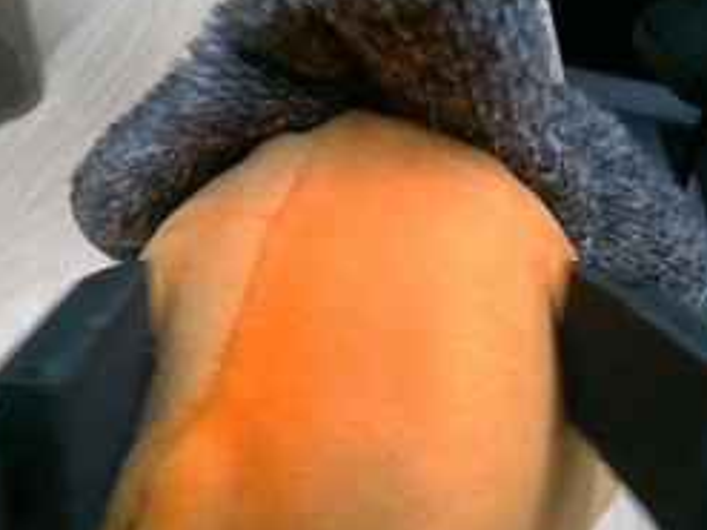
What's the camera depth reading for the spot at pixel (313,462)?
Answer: 3 in
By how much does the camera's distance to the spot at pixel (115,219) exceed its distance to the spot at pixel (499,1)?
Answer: 1 in
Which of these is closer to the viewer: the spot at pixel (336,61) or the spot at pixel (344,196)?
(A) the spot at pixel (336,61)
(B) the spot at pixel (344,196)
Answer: B
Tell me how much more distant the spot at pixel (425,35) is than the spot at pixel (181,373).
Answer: 1 in
